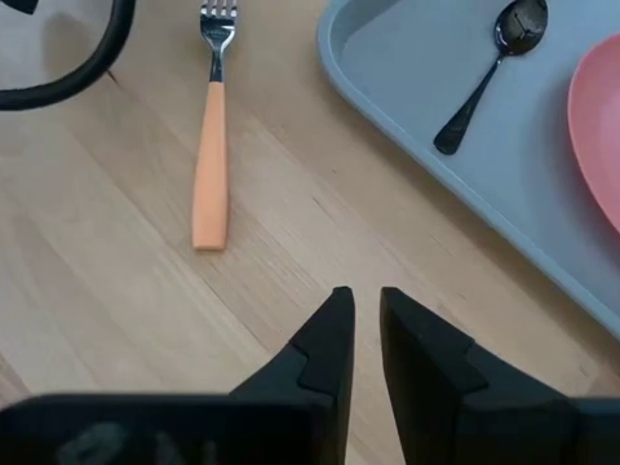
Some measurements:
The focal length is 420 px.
If a robot told to pick up whichever of the fork seen at (218,36) or the dark spoon seen at (517,39) is on the left grabbed the wrong one, which did it grab? Answer: the dark spoon
Numbering the items starting from the image's right edge, which gets number 1, the fork seen at (218,36) or the dark spoon seen at (517,39)? Answer: the dark spoon
